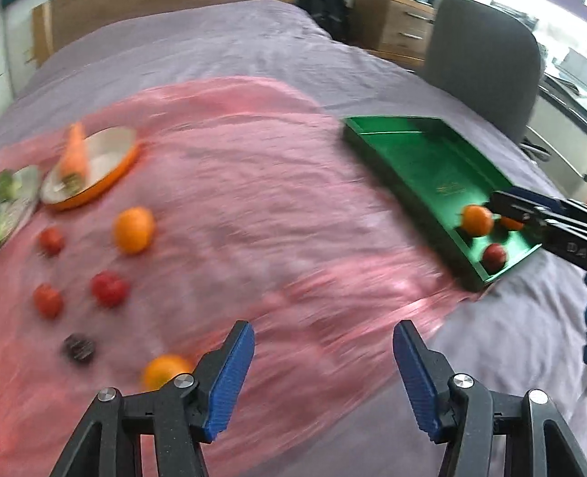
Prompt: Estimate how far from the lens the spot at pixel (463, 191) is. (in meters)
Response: 0.345 metres

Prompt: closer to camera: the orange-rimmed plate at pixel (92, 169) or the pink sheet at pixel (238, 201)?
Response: the pink sheet

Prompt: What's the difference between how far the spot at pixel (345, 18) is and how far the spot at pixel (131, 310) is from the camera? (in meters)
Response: 1.101 metres

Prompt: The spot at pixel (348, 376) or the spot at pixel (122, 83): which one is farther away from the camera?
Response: the spot at pixel (122, 83)

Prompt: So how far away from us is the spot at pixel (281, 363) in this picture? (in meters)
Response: 0.181 metres

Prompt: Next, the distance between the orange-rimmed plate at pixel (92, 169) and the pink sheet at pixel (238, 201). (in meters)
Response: 0.248 metres

